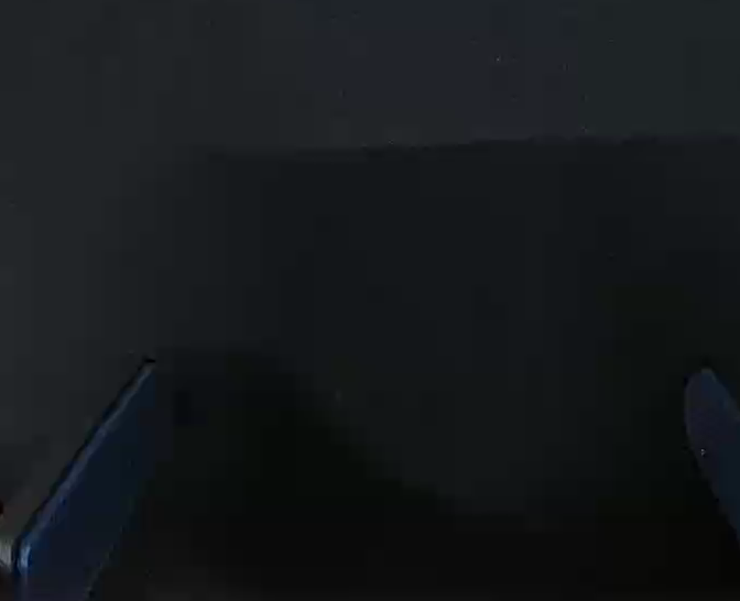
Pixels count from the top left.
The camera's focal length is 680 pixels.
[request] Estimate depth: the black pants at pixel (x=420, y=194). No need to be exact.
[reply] About 14 cm
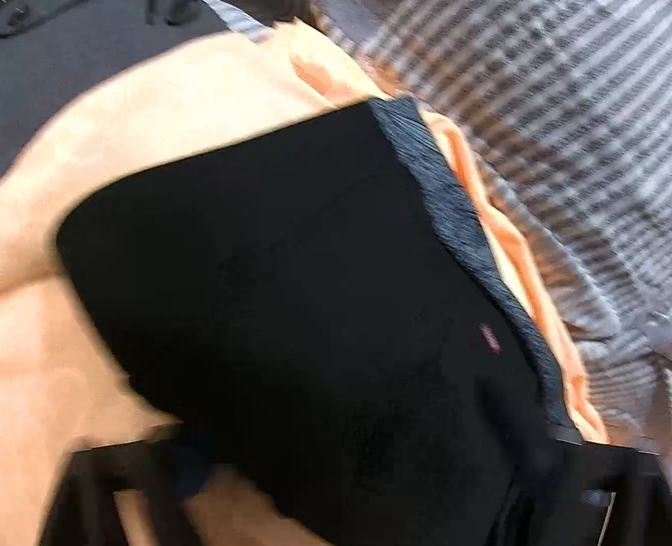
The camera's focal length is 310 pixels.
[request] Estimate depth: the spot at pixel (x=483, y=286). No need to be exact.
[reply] About 16 cm
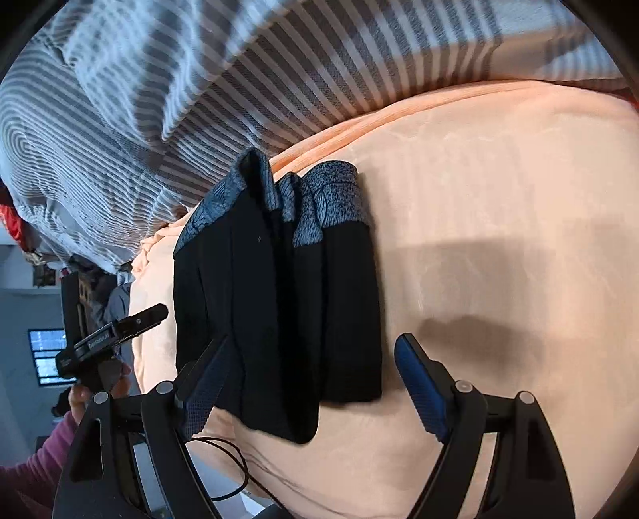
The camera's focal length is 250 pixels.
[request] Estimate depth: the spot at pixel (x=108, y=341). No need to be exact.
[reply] About 17 cm
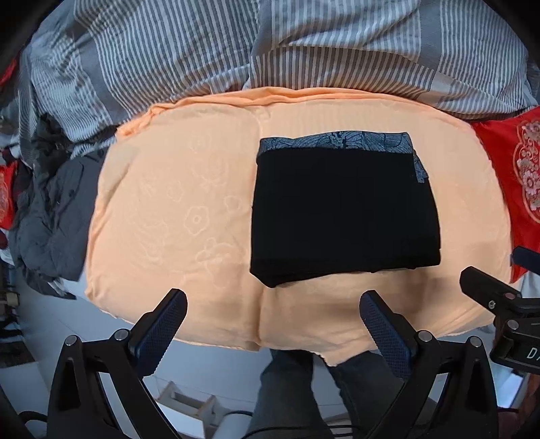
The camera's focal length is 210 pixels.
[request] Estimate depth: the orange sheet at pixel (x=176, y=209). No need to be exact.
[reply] About 34 cm
